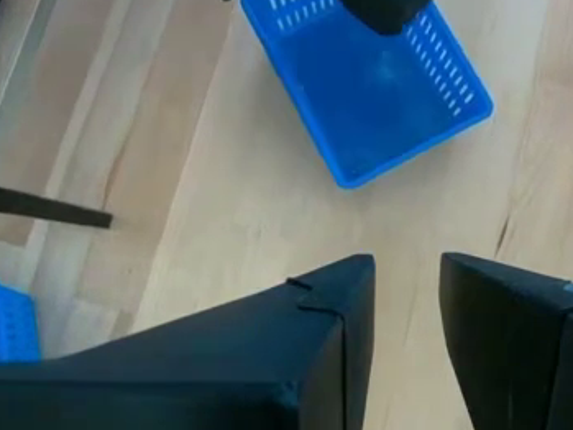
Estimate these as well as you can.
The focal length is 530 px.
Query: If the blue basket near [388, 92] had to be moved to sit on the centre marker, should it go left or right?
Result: Left.
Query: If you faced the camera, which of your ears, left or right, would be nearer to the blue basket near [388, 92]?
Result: Left.
